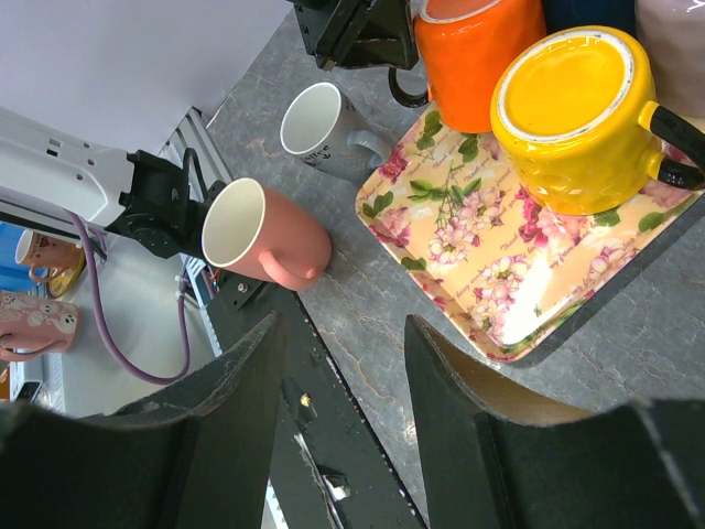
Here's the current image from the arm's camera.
Quick one, camera's view: which side of the orange mug near (x=468, y=39) is closer to the gripper, right or left?
(A) left
(B) right
(A)
Is a leftward sweep from the image centre the one that risks meeting the orange mug near (x=468, y=39)?
(A) no
(B) yes
(A)
For a grab at the centre of this view, which way would the grab be too far relative to the floral tray near (x=505, y=265), left or right?
(A) right
(B) left
(B)
Rotate this picture by 180°. Which side is the black handle near (x=404, y=99) on relative to the yellow mug near (x=576, y=115), right or left?
(A) left
(B) right
(B)
In photo terms, if a rope tied to the floral tray near (x=505, y=265) is pulled leftwards, does the floral tray near (x=505, y=265) move toward the centre or away from the centre?
(A) toward the centre
(B) away from the centre
(A)
